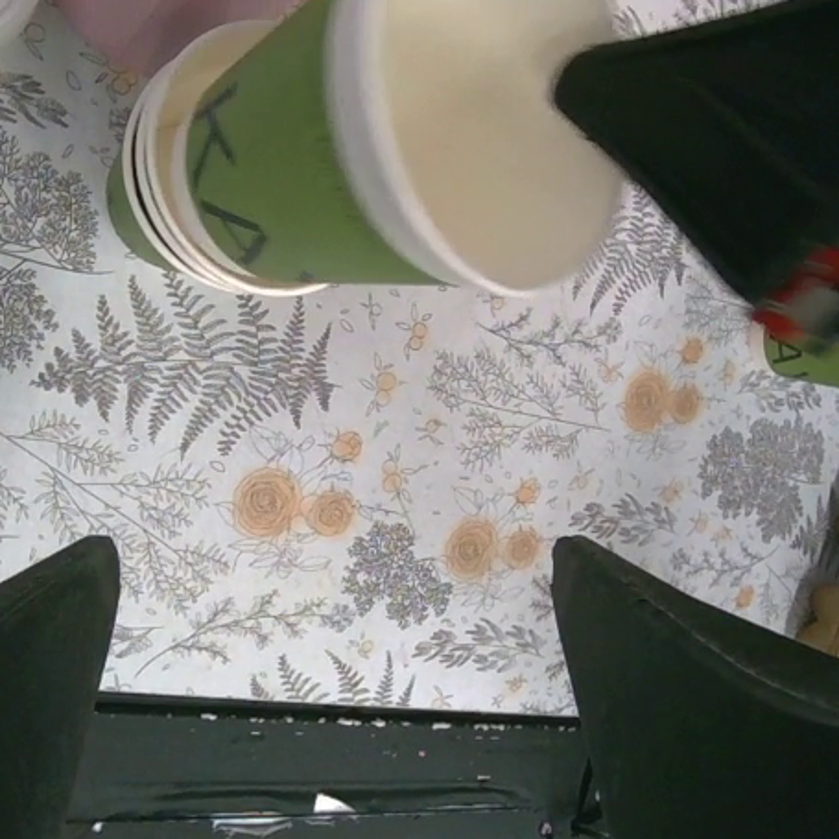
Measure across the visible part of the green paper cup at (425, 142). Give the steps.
Real size ≈ 11.9 cm
Endpoints: (176, 142), (589, 142)
Size in pixels = 589 - 176 = 413 px
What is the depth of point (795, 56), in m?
0.16
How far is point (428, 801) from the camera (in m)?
0.53
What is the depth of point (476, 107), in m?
0.18
